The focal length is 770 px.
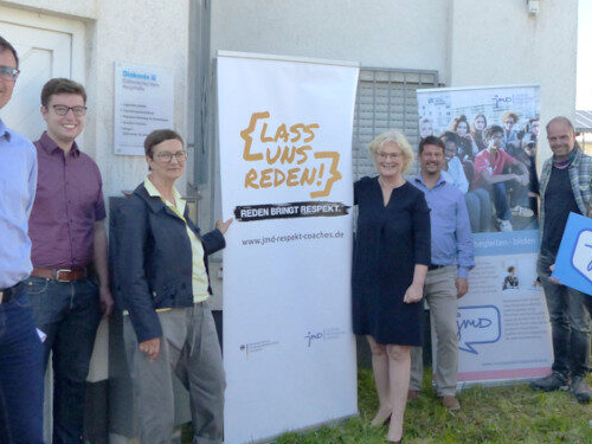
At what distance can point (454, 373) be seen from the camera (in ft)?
18.7

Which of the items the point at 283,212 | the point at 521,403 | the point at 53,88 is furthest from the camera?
the point at 521,403

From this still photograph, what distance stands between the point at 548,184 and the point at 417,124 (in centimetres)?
175

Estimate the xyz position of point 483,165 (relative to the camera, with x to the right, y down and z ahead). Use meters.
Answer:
(1.48, -0.45, 6.04)

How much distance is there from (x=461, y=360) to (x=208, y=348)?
100 inches

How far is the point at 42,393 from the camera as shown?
10.3 feet

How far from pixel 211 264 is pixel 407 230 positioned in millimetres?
1740

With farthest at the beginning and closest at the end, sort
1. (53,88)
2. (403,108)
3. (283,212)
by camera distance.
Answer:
(403,108)
(283,212)
(53,88)

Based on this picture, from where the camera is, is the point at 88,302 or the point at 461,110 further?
the point at 461,110

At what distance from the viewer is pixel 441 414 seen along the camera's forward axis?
5.42 meters

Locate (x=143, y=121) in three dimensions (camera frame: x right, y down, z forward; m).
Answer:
(-0.90, -0.60, 4.65)

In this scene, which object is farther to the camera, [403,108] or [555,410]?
[403,108]

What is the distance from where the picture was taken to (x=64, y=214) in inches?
160

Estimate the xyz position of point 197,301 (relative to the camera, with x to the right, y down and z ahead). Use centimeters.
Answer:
(-54, 43, 425)

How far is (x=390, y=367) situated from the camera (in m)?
5.02

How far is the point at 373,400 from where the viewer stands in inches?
229

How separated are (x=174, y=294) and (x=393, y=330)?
1.53m

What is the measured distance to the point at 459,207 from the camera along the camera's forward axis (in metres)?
5.64

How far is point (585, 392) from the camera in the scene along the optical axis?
18.9ft

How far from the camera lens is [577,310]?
5.77m

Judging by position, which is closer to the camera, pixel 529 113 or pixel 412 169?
pixel 529 113

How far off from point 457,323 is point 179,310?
8.70 ft

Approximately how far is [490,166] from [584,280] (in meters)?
1.35
